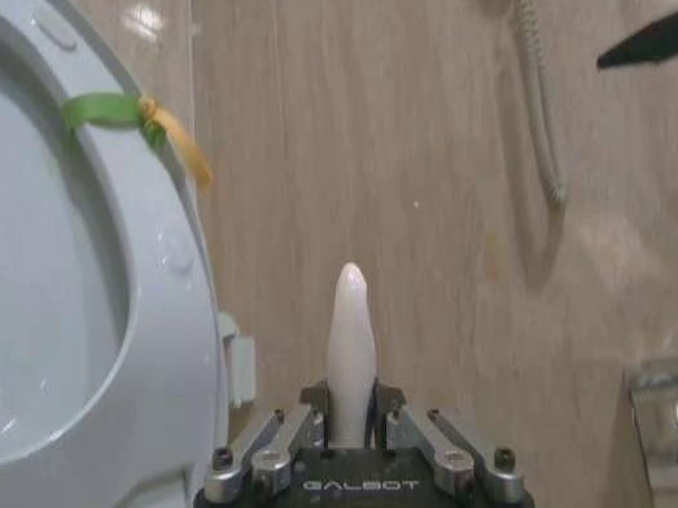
d(the surface at (x=630, y=425), the surface at (x=621, y=223)) = 18.0 centimetres
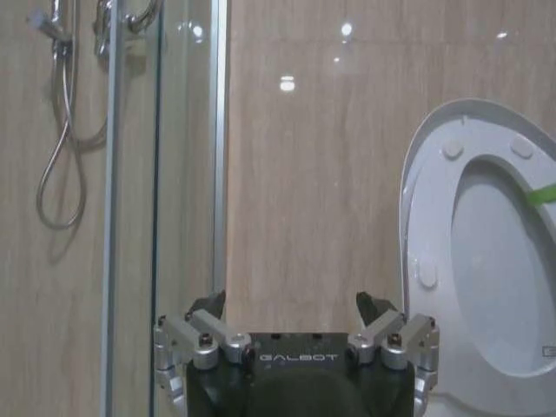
d(the surface at (x=293, y=231), the surface at (x=39, y=98)) = 87.1 centimetres
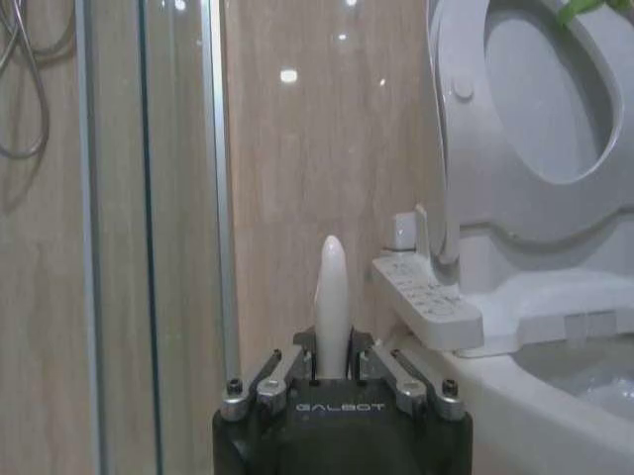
d(the surface at (x=329, y=56), the surface at (x=120, y=435)) = 78.4 centimetres
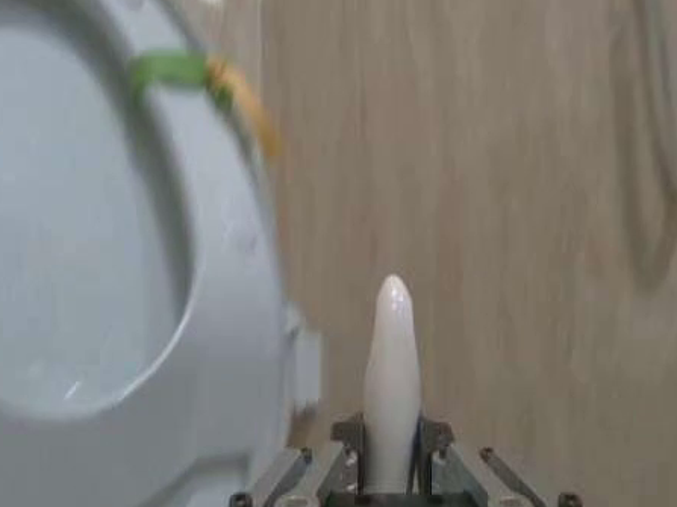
d(the surface at (x=144, y=100), the surface at (x=241, y=348)) = 19.7 centimetres
